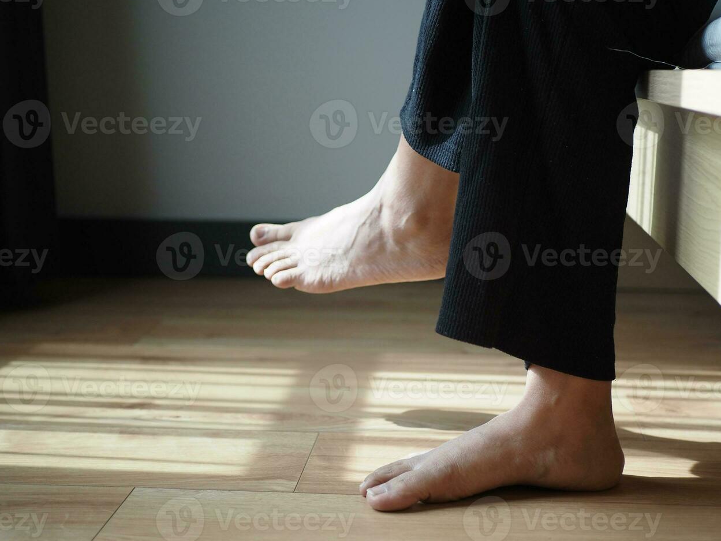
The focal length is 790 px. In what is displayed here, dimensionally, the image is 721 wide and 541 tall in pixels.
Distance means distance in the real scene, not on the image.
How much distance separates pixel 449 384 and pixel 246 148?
0.91m

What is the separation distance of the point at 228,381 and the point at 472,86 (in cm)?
62

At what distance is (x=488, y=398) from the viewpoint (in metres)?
1.12

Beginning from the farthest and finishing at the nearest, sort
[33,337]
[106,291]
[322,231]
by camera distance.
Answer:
1. [106,291]
2. [33,337]
3. [322,231]

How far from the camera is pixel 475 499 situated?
81cm

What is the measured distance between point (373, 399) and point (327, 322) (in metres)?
0.42

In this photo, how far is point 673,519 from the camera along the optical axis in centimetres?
76

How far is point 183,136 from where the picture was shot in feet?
6.11

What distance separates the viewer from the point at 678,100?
2.10 ft

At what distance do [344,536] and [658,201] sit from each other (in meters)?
0.49

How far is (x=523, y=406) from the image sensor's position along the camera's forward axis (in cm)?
82

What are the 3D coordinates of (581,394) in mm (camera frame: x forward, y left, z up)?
(798, -226, -126)

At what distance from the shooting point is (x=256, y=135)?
6.08 ft

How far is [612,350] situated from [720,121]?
240mm

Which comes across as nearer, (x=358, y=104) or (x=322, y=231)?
(x=322, y=231)

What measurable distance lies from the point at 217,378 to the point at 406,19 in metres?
0.97

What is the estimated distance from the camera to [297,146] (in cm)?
185

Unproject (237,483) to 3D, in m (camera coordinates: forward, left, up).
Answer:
(0.85, 0.13, -0.23)

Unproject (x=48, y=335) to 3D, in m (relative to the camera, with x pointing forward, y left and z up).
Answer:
(1.44, 0.57, -0.12)

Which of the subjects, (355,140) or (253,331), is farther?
(355,140)

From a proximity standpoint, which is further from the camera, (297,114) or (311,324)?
(297,114)

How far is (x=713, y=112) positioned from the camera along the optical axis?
0.55 m

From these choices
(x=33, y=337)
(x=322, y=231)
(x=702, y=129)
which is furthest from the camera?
(x=33, y=337)
